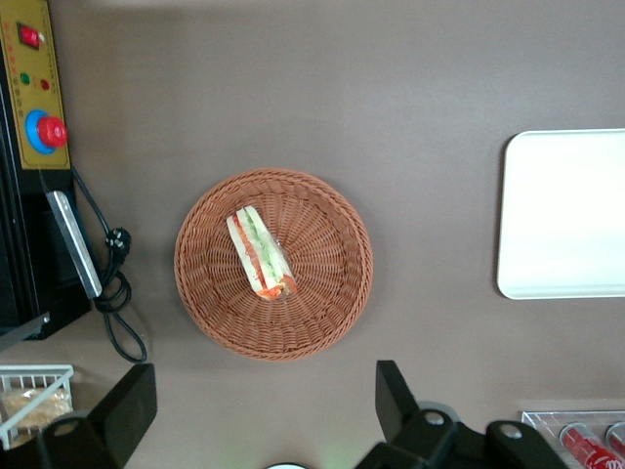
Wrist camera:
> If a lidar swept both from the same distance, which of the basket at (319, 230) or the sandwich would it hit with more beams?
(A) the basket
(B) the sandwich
A
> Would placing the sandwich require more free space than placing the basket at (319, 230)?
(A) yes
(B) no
B
